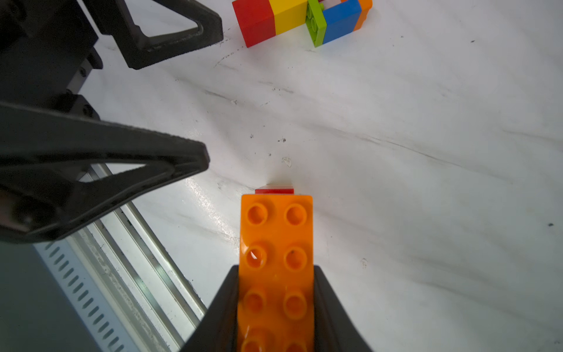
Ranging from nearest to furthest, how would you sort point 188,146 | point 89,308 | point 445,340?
1. point 188,146
2. point 445,340
3. point 89,308

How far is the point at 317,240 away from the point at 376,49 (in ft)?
0.724

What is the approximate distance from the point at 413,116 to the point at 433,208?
0.099 meters

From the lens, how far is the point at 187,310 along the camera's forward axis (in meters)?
0.234

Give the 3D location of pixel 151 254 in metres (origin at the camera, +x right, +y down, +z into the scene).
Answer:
(-0.151, 0.097, 0.240)

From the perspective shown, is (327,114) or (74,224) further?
(327,114)

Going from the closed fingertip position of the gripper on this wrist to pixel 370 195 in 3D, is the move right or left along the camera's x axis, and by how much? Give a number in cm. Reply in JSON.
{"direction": "right", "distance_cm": 10.9}

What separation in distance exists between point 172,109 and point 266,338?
0.808 feet

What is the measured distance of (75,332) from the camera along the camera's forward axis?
24.2 cm

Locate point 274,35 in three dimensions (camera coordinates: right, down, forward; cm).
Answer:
(-0.1, -15.0, 23.8)

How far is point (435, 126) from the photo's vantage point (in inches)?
8.88

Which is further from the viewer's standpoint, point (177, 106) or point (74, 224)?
point (177, 106)

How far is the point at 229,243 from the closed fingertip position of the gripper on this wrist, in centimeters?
15.2

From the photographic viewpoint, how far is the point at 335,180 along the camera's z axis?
22.9 centimetres

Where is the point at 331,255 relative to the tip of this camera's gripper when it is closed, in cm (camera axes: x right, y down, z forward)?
(6.5, 4.1, 13.0)

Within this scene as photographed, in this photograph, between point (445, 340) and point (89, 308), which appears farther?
point (89, 308)

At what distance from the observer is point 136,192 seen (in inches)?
3.41

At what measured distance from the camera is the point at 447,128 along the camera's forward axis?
22.5cm

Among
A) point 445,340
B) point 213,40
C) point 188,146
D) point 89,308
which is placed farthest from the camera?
point 89,308

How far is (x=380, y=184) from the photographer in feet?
0.740

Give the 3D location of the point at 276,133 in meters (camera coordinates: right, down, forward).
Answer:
(0.002, -0.040, 0.235)

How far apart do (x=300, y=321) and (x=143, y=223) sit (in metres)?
0.240

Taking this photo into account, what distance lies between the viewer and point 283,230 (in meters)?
0.080

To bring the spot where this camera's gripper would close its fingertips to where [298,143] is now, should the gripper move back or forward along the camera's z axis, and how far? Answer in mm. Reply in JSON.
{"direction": "forward", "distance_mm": 138}

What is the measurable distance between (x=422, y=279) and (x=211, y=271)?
24.0 cm

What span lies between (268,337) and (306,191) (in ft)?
0.541

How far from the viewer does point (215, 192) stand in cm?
23.7
